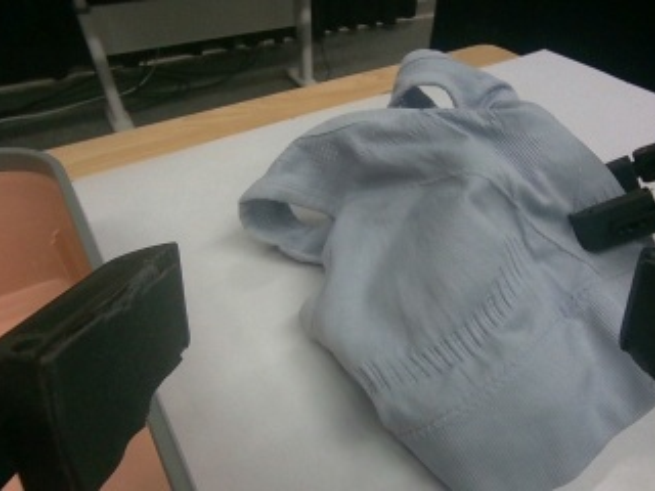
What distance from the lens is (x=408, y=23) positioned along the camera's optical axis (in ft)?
8.342

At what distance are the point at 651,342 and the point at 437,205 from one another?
16.1 centimetres

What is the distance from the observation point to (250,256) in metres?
0.305

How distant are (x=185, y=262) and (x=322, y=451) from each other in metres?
0.155

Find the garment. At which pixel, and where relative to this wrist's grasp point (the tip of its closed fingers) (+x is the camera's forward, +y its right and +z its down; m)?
(461, 246), offset (0.098, 0.046, -0.007)

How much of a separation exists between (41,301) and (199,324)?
95mm

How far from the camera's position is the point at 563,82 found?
1.694 ft

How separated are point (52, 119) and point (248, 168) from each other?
1668mm

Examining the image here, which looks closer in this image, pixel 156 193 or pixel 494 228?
pixel 494 228

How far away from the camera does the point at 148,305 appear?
2.99 inches

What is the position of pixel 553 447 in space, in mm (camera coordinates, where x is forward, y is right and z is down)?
(185, 98, 88)

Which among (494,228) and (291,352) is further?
(291,352)

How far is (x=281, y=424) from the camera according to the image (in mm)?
220

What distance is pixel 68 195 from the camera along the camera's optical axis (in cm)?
21.0

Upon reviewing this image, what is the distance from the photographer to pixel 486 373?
0.188 meters

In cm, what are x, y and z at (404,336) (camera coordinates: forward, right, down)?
(20.3, 3.6, 4.2)

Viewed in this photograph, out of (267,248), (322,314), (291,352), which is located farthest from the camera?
(267,248)

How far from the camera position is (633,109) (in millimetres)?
467
